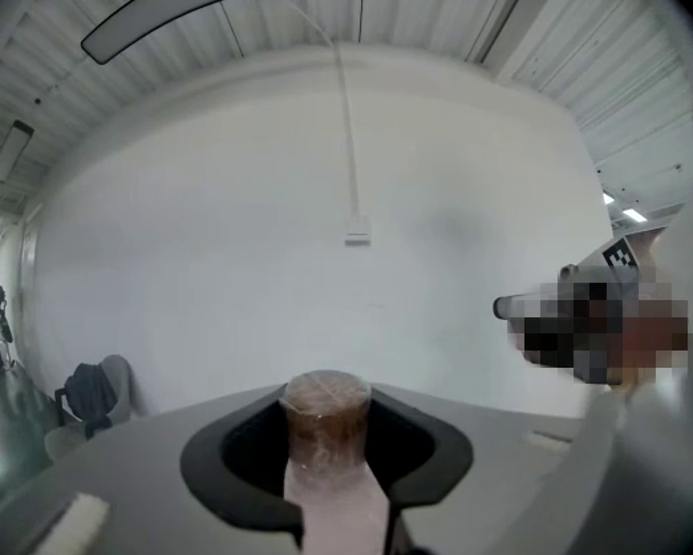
Question: Guess how far the point at <227, 363> is from the lens. [inches] Number only.
Answer: 26.3

Question: How far does the point at <227, 363> sit from the point at <320, 116> (inches)? Number only.
Answer: 44.3

Question: I need the actual distance from the point at <324, 254> to the point at <414, 132>, not the on-screen one. [inches] Number only.
Answer: 26.9

Question: depth of the point at <414, 132>
[inches] Number only.
Answer: 30.3

